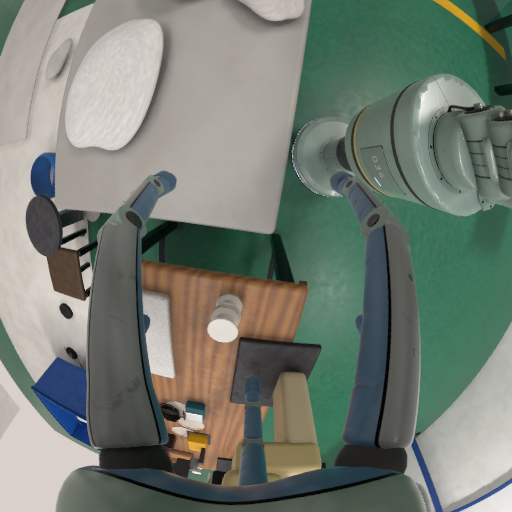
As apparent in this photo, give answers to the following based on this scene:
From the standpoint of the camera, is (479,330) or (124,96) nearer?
(124,96)

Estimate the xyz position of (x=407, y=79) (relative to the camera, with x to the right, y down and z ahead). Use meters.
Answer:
(1.077, -1.254, 1.024)

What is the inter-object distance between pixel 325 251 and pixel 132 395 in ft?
5.091

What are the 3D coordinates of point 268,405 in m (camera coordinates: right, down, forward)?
(0.060, 0.721, 0.940)

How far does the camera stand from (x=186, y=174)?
63.8 centimetres

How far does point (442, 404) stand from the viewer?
8.146ft

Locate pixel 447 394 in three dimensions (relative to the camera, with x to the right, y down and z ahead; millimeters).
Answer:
(3202, 2316, 2359)

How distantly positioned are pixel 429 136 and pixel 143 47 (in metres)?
0.761

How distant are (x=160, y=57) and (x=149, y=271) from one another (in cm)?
69.9

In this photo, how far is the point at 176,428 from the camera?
1138 mm

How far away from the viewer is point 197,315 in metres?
0.782

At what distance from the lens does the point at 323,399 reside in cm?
212.1

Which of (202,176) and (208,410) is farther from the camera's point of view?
(208,410)

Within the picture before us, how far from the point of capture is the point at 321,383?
2.006 meters

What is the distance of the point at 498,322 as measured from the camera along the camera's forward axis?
183.0 centimetres

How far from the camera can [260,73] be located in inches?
20.61

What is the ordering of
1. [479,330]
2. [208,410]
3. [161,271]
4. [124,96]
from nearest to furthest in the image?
[124,96] → [161,271] → [208,410] → [479,330]

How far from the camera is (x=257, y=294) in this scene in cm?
74.6

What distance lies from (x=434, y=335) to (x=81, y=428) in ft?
14.918

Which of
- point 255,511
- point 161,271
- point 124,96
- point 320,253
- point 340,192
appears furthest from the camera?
point 320,253

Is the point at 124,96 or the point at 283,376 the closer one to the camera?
the point at 124,96

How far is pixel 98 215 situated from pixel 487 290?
3853mm

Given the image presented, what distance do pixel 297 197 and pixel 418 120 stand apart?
1.121 m
